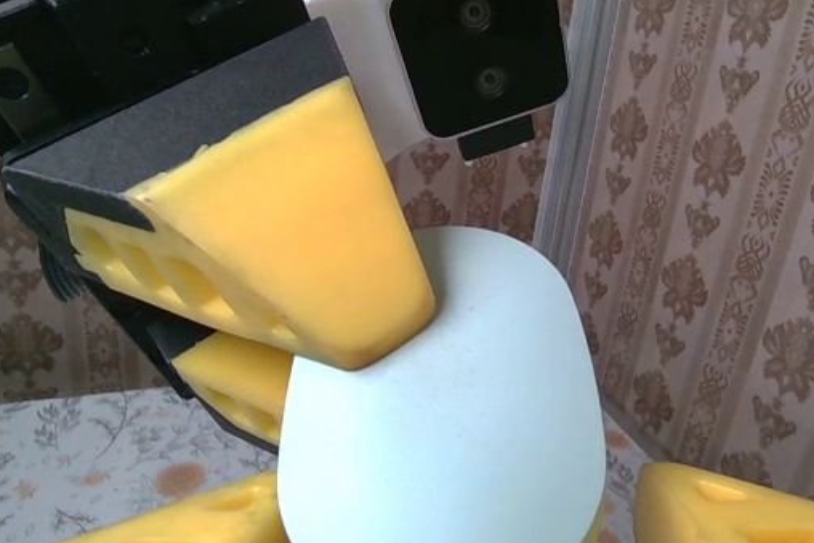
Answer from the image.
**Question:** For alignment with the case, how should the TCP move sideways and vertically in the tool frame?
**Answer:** 0.4 centimeters to the left, then 2.3 centimeters up

